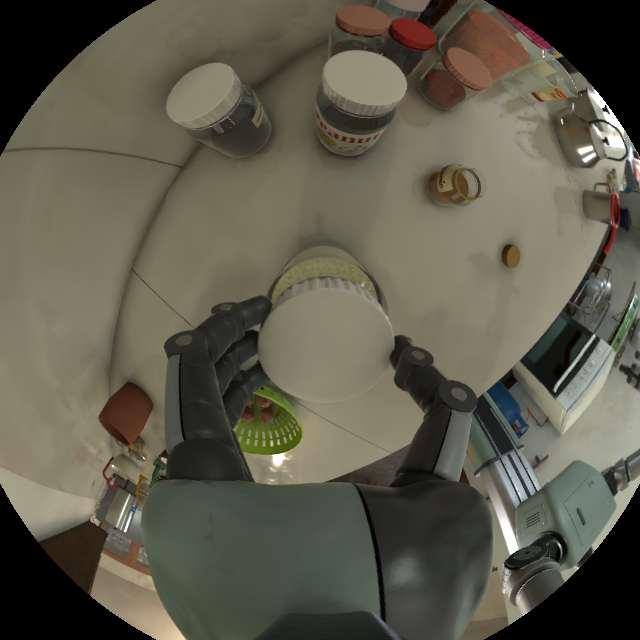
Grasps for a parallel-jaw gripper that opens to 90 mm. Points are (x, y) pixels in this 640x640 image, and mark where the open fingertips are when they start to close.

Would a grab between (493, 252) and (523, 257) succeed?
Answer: Yes

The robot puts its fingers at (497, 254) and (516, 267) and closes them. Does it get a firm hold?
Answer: Yes

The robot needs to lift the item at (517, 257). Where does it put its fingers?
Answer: [[505, 272], [512, 238]]

